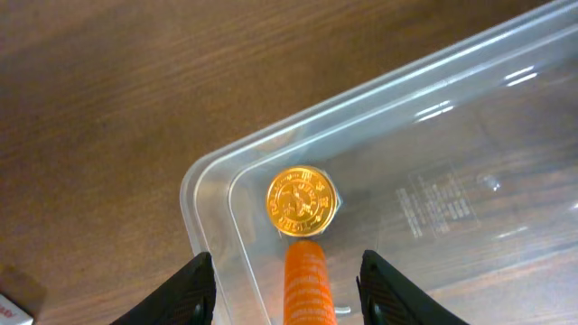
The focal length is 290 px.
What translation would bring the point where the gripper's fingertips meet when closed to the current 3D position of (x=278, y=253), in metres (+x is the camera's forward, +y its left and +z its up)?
(0.123, 0.007, -0.033)

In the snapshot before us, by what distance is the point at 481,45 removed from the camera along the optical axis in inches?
4.39

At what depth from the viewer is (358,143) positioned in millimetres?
212

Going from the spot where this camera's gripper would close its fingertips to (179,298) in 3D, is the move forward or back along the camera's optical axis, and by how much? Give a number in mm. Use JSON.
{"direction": "back", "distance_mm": 29}

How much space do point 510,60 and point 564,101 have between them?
1.67 inches

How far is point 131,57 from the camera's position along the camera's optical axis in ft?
0.855

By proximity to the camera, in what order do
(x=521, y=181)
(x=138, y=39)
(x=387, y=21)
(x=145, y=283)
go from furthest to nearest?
(x=138, y=39), (x=145, y=283), (x=387, y=21), (x=521, y=181)

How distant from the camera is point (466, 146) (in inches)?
7.82

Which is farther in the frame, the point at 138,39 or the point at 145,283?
the point at 138,39

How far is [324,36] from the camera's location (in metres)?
0.226

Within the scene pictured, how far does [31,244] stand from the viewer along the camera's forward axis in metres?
0.264

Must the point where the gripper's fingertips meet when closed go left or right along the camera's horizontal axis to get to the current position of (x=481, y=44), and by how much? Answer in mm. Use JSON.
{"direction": "right", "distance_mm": 75}

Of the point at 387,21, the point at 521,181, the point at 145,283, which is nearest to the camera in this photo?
the point at 521,181

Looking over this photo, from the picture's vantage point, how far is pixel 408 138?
0.206 m

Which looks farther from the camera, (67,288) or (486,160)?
(67,288)

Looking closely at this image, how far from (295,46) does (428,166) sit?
134mm

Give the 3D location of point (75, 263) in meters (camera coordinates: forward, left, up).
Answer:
(0.253, 0.187, -0.087)

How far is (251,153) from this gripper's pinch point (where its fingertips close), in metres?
0.056

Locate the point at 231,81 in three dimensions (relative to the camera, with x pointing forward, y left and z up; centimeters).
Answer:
(23.9, 4.7, 6.6)

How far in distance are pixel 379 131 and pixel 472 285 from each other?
119 millimetres

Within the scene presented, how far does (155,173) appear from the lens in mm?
245

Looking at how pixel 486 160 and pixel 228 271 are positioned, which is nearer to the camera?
pixel 486 160

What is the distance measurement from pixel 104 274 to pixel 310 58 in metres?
0.248

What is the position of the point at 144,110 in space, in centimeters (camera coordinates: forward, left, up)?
(25.3, 12.6, 4.5)

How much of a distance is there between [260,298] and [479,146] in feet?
0.619

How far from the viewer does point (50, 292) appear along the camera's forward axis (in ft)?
0.838

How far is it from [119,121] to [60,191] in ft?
0.282
